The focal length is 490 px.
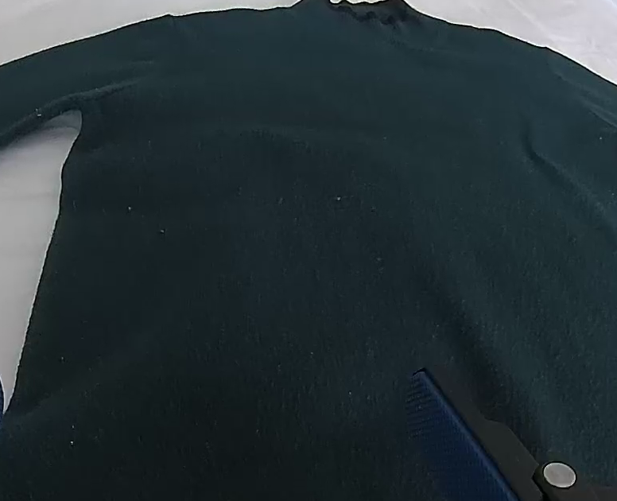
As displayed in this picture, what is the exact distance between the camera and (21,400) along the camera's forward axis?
207mm

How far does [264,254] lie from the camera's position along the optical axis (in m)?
0.289

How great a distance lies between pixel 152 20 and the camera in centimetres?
47.4

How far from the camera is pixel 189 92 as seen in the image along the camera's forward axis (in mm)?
385

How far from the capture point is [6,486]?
17.3 centimetres

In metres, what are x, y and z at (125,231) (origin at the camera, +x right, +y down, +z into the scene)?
(-0.113, -0.011, 0.287)

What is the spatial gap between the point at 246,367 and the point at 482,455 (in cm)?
16.6

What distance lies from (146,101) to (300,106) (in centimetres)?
12.7

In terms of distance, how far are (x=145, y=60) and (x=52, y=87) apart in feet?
0.304

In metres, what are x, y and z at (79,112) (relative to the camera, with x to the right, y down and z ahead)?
(-0.191, -0.118, 0.368)

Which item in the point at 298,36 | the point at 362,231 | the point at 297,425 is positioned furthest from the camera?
the point at 298,36

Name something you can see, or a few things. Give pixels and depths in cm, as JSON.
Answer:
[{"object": "dark green long-sleeved sweater", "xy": [338, 209], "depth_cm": 32.1}]

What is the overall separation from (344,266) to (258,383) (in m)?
0.093

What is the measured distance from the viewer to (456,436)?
0.095 meters

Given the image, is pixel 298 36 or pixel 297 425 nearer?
pixel 297 425

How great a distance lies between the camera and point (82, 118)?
359 millimetres

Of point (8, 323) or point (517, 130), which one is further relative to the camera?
point (517, 130)

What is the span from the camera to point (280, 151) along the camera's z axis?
0.349m
